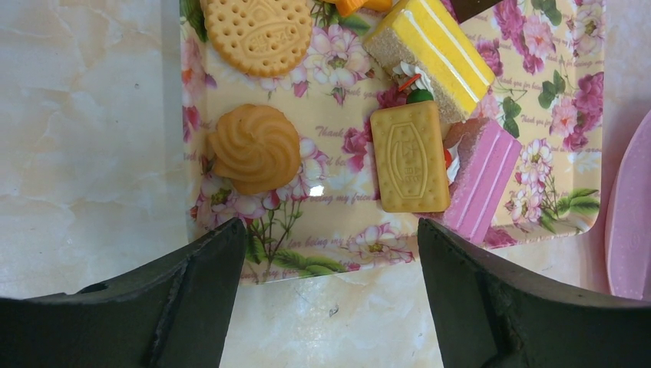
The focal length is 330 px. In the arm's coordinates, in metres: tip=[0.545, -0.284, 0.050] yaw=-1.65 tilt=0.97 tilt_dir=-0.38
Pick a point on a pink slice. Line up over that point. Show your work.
Pink slice: pixel (484, 180)
Spot straight below the gripper: (311, 222)
Offset right in the image ≈ 0.090 m
Offset up in the image ≈ 0.022 m
Image right, in the arm's axes = (cos(yaw), sin(yaw)) = (cos(-1.65), sin(-1.65)) = (-0.079, -0.997)
Image up, in the arm's axes = (-sin(yaw), cos(yaw)) = (0.997, -0.079)
Move = offset right × image right + offset up × image up = 0.090 × (-0.079, -0.997) + 0.022 × (0.997, -0.079) = (0.015, -0.091) m
New position = tip + move = (0.545, -0.284) + (0.015, -0.091) = (0.560, -0.375) m
Length of the move = √(0.015² + (-0.091)²) = 0.092 m
Lined up before moving (within 0.02 m)? 0.092 ≥ 0.02, so no
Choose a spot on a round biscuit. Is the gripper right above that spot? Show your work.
Round biscuit: pixel (257, 31)
Spot straight below the gripper: (311, 222)
Offset right in the image ≈ -0.032 m
Offset up in the image ≈ 0.087 m
Image right, in the arm's axes = (cos(yaw), sin(yaw)) = (cos(-1.65), sin(-1.65)) = (-0.079, -0.997)
Image up, in the arm's axes = (-sin(yaw), cos(yaw)) = (0.997, -0.079)
Move = offset right × image right + offset up × image up = -0.032 × (-0.079, -0.997) + 0.087 × (0.997, -0.079) = (0.089, 0.025) m
New position = tip + move = (0.545, -0.284) + (0.089, 0.025) = (0.634, -0.259) m
Length of the move = √(0.089² + 0.025²) = 0.092 m
Lined up (within 0.02 m)? 0.092 ≥ 0.02, so no
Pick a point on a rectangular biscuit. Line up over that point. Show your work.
Rectangular biscuit: pixel (410, 157)
Spot straight below the gripper: (311, 222)
Offset right in the image ≈ 0.044 m
Offset up in the image ≈ 0.034 m
Image right, in the arm's axes = (cos(yaw), sin(yaw)) = (cos(-1.65), sin(-1.65)) = (-0.079, -0.997)
Image up, in the arm's axes = (-sin(yaw), cos(yaw)) = (0.997, -0.079)
Move = offset right × image right + offset up × image up = 0.044 × (-0.079, -0.997) + 0.034 × (0.997, -0.079) = (0.030, -0.047) m
New position = tip + move = (0.545, -0.284) + (0.030, -0.047) = (0.575, -0.331) m
Length of the move = √(0.030² + (-0.047)²) = 0.056 m
Lined up before moving (within 0.02 m)? 0.056 ≥ 0.02, so no
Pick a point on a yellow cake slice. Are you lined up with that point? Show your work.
Yellow cake slice: pixel (430, 46)
Spot straight below the gripper: (311, 222)
Offset right in the image ≈ 0.049 m
Offset up in the image ≈ 0.087 m
Image right, in the arm's axes = (cos(yaw), sin(yaw)) = (cos(-1.65), sin(-1.65)) = (-0.079, -0.997)
Image up, in the arm's axes = (-sin(yaw), cos(yaw)) = (0.997, -0.079)
Move = offset right × image right + offset up × image up = 0.049 × (-0.079, -0.997) + 0.087 × (0.997, -0.079) = (0.083, -0.056) m
New position = tip + move = (0.545, -0.284) + (0.083, -0.056) = (0.628, -0.340) m
Length of the move = √(0.083² + (-0.056)²) = 0.100 m
Lined up (within 0.02 m)? 0.100 ≥ 0.02, so no
